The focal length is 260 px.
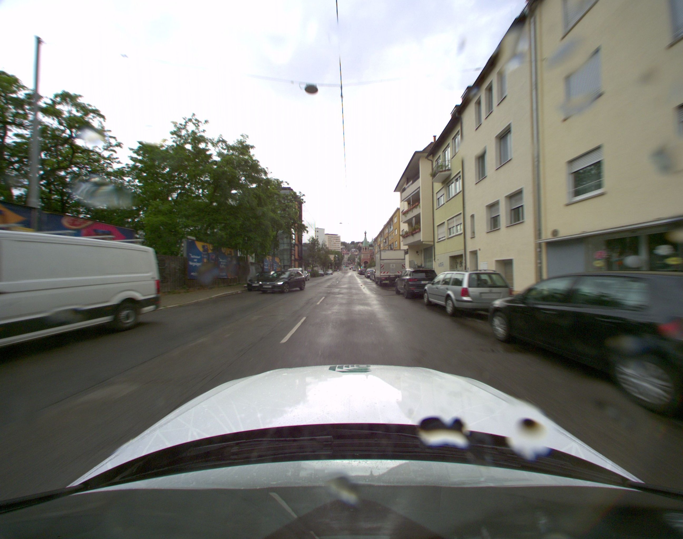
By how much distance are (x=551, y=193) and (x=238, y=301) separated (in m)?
14.0

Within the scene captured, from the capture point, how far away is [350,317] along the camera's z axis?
793cm

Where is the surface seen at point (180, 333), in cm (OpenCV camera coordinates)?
(-399, 156, 616)

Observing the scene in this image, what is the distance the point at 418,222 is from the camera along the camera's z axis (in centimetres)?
3322

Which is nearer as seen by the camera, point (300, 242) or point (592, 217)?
point (592, 217)

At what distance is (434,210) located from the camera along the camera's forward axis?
23.1m

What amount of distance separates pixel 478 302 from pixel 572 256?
15.5ft

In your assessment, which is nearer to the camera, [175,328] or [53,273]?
[53,273]

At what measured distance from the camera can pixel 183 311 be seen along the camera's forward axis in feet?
31.3

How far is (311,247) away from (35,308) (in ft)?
164

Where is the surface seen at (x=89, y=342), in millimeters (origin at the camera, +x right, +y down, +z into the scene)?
(-5533, 1590, 5511)

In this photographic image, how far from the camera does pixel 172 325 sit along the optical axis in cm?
708

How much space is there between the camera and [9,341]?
14.3 feet

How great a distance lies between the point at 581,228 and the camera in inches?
341

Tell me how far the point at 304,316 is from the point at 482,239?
11.6 meters

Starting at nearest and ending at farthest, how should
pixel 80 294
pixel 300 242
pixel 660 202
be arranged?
pixel 80 294
pixel 660 202
pixel 300 242

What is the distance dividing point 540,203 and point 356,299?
8.78m

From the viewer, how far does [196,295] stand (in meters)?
14.6

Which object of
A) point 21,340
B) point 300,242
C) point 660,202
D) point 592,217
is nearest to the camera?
point 21,340

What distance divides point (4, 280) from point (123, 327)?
253 cm

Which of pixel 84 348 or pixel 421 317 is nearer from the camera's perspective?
pixel 84 348

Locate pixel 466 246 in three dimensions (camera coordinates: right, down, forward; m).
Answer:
(7.86, -1.39, 16.74)

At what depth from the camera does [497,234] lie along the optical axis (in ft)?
43.3
